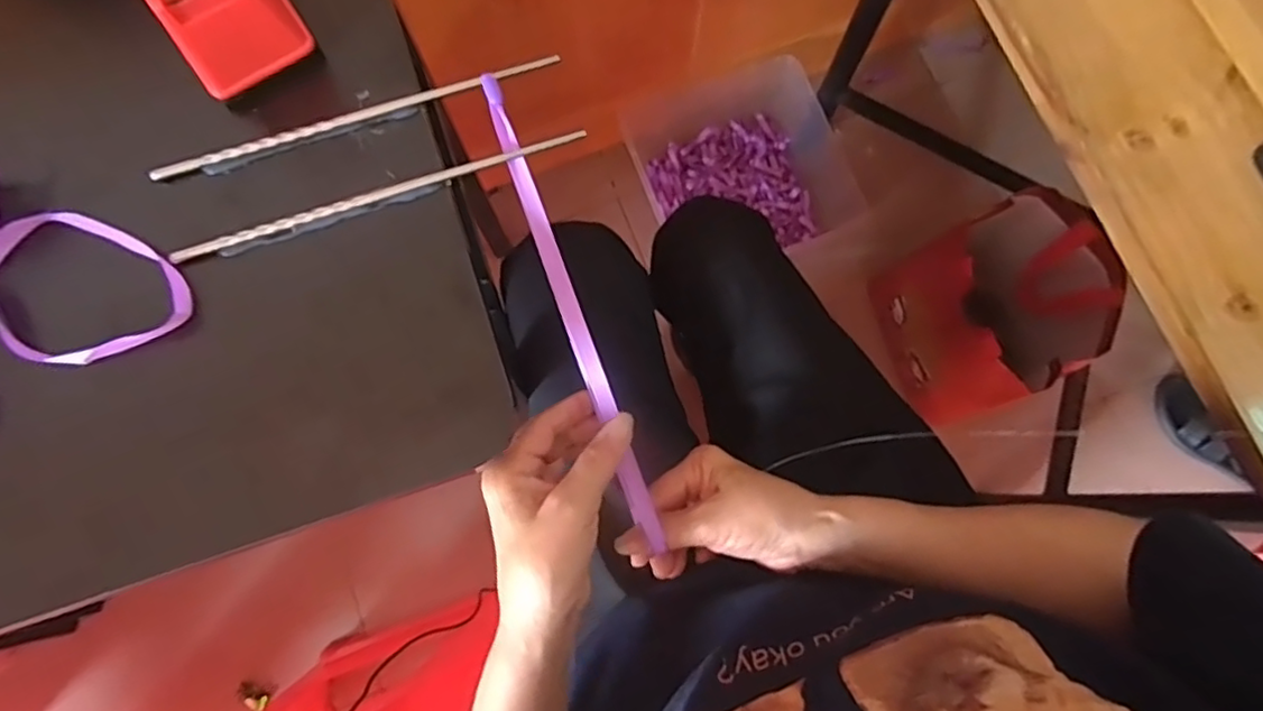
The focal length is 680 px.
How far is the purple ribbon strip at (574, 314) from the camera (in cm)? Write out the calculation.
Edges: (482, 74), (660, 553)
Physical span ≈ 29.6 cm
Apparent span = √((660 − 482)² + (553 − 74)²) = 511 px
Depth = focal length × physical span ÷ apparent span = 680 × 29.6 ÷ 511 = 39.4 cm
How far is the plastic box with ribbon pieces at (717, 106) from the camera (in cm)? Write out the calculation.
Edges: (648, 199), (831, 127)
Physical span ≈ 31.5 cm
Apparent span = √((831 − 648)² + (199 − 127)²) = 197 px
Depth = focal length × physical span ÷ apparent span = 680 × 31.5 ÷ 197 = 108.7 cm
